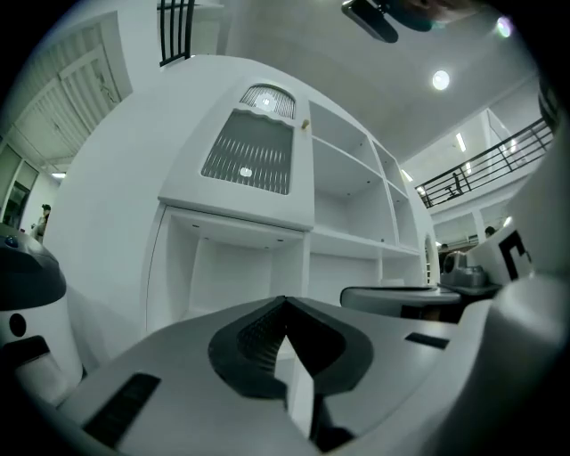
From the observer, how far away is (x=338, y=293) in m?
0.58

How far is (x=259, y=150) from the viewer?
0.28 meters

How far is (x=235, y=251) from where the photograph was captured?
1.494ft

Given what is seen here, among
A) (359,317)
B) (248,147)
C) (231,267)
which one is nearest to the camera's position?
(359,317)

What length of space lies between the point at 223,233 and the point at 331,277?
0.51 m

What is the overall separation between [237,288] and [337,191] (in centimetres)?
63.5

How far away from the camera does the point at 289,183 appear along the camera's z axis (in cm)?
28.3

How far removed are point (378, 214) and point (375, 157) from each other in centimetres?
30.1

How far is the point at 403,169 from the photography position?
395.6 centimetres

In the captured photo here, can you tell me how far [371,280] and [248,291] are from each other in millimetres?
693

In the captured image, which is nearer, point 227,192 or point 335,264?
point 227,192

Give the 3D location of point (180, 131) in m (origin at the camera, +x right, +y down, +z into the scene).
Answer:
(-0.536, -0.510, 0.495)

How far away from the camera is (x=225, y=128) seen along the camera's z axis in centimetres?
26.4

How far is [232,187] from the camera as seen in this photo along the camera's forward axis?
0.744 ft

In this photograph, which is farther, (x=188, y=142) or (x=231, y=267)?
(x=231, y=267)

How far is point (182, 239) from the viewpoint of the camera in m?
0.25

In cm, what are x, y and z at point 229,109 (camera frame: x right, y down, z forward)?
(-14.9, -32.7, 27.7)

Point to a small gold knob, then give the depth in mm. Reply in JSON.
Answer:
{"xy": [305, 126], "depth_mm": 346}
